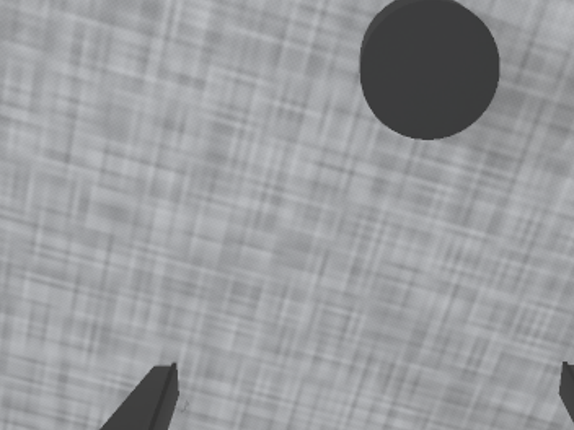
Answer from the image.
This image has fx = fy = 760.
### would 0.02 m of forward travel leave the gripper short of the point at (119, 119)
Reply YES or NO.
YES

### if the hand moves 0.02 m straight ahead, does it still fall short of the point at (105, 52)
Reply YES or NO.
YES

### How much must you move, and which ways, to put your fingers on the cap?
Right: 0.013 m, up: 0.067 m, forward: 0.019 m

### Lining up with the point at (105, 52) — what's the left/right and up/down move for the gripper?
Left: 0.064 m, up: 0.067 m

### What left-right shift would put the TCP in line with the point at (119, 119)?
Left: 0.062 m

